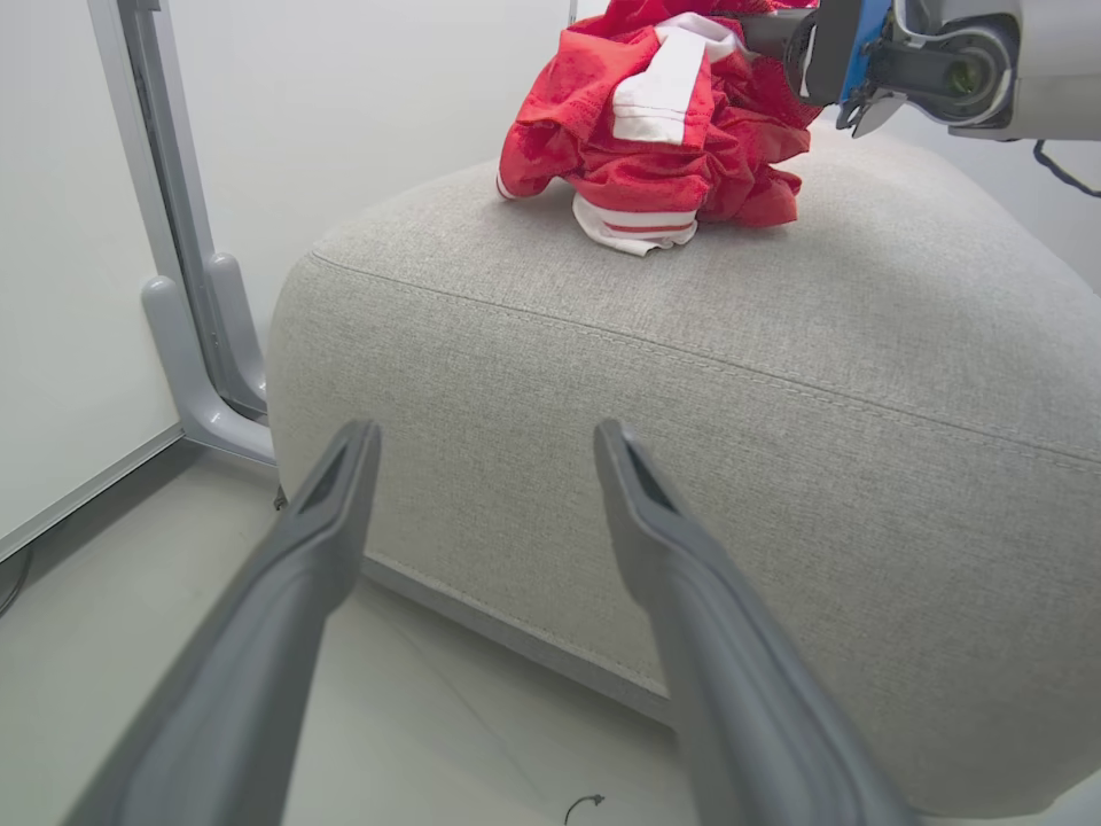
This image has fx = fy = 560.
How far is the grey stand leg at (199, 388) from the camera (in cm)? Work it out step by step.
Actual span ≈ 19.5 cm
Edges: (142, 296), (242, 457)
Span in pixels = √((242 − 142)² + (457 − 296)²) = 190 px
Distance = focal length × actual span / span in pixels = 560 × 19.5 / 190 = 57.5 cm
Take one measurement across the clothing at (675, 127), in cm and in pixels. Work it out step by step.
Actual span ≈ 17.4 cm
Edges: (510, 127), (805, 127)
Span in pixels = 805 − 510 = 295 px
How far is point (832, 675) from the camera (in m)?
0.282
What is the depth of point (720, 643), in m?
0.060
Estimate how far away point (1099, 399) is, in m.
0.238
